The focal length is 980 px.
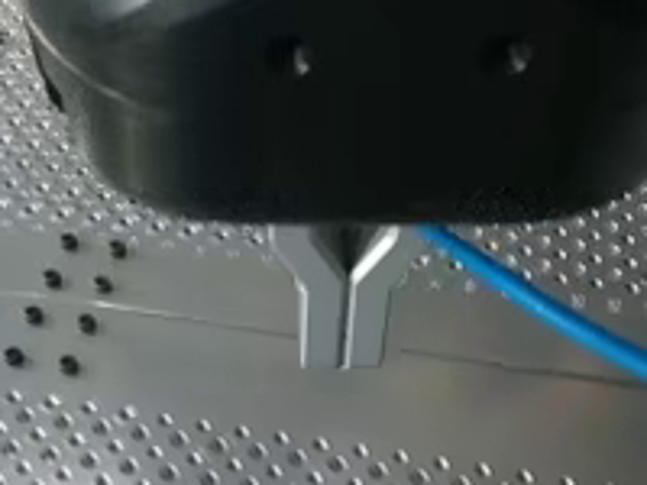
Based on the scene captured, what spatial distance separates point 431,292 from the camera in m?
0.56

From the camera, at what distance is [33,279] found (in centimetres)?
55.3

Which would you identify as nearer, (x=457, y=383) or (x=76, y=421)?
(x=76, y=421)

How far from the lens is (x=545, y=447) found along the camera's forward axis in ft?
1.61

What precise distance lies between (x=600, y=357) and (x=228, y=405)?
202 millimetres

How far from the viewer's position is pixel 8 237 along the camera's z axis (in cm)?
57.6

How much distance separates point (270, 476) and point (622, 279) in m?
0.24

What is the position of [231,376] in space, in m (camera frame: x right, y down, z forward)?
(-0.048, 0.071, 0.512)

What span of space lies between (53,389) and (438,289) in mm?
221

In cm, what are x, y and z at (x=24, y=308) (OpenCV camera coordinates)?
(-16.6, 3.7, 53.6)

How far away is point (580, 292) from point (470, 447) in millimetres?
132

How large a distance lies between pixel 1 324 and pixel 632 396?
0.34 meters

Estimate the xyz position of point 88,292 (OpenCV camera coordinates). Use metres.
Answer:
(-0.133, 0.028, 0.549)

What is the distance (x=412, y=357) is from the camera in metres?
0.53

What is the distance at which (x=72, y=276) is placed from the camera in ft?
1.82

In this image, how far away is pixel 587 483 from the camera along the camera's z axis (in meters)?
0.48

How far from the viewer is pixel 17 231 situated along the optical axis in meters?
0.58

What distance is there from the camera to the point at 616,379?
52.5 cm

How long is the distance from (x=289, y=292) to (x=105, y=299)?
10.4cm
